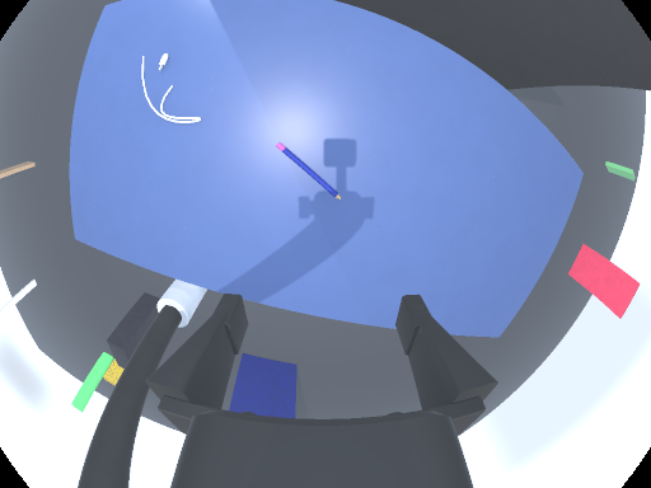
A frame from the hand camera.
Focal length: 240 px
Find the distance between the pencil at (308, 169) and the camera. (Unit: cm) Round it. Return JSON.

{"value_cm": 37}

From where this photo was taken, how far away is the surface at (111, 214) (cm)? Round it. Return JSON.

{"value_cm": 37}

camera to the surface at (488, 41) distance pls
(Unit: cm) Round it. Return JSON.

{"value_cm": 47}

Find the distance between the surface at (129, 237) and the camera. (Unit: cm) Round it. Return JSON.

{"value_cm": 40}

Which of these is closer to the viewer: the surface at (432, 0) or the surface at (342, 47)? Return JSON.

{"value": "surface at (342, 47)"}

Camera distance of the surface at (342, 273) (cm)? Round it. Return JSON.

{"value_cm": 46}

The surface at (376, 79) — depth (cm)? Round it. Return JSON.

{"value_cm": 32}

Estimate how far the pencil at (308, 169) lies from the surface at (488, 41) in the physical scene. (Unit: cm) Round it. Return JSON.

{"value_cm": 84}

